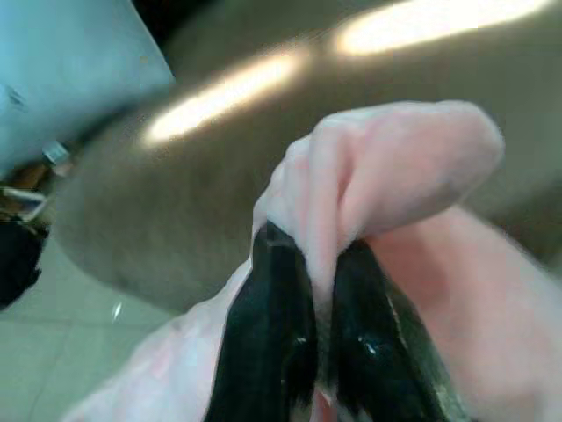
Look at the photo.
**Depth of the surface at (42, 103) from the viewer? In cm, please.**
roughly 39.2 cm

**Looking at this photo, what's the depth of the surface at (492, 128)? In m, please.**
roughly 0.081 m

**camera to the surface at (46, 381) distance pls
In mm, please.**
roughly 906 mm

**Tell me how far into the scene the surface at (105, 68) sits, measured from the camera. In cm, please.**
roughly 37.4 cm

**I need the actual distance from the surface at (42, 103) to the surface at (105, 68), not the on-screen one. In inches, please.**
roughly 3.4 in

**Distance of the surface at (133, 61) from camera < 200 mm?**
no

